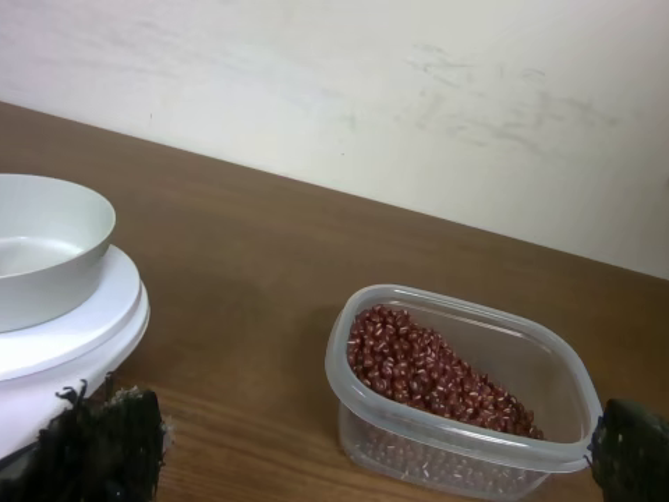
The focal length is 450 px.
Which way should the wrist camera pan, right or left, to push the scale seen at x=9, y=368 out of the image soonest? right
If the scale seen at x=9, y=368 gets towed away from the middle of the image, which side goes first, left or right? left
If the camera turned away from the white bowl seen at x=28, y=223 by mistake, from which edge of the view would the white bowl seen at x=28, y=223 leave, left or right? left
